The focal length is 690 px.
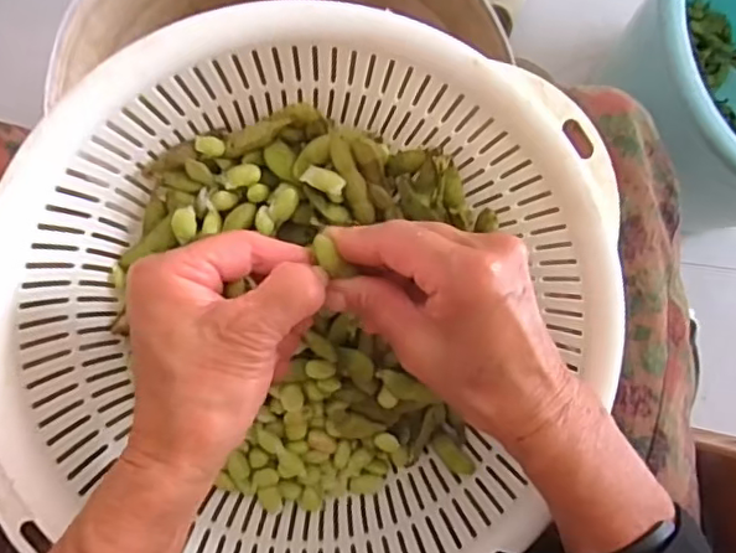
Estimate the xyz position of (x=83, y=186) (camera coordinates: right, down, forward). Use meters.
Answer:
(-0.125, -0.039, 0.318)

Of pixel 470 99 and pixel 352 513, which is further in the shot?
pixel 352 513

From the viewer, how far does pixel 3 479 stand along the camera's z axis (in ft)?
0.976

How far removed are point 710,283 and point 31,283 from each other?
0.781m

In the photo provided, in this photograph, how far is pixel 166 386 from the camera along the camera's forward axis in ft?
0.846

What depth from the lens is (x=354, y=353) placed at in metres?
0.349

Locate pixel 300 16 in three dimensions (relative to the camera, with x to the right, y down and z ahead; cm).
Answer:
(-2.7, -10.7, 29.3)

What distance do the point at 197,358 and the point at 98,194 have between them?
0.385 feet

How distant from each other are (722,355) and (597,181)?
2.107 ft

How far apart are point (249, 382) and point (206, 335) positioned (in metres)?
0.024

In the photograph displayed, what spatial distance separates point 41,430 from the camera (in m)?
0.307

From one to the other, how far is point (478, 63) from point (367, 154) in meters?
0.072

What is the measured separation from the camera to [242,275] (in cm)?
28.7

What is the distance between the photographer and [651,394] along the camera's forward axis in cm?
34.4

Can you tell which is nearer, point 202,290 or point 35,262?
point 202,290

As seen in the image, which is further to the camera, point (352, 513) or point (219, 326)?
point (352, 513)

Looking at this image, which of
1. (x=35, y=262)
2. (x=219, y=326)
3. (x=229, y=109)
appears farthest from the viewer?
(x=229, y=109)

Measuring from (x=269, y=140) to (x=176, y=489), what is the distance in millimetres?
174

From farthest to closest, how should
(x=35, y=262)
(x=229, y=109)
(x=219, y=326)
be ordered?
(x=229, y=109) > (x=35, y=262) > (x=219, y=326)

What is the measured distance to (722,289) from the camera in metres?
0.828

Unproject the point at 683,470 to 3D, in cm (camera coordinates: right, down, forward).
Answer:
(16.8, 10.3, 34.9)

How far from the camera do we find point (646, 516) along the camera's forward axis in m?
0.269

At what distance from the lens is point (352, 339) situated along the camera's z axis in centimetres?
35.8
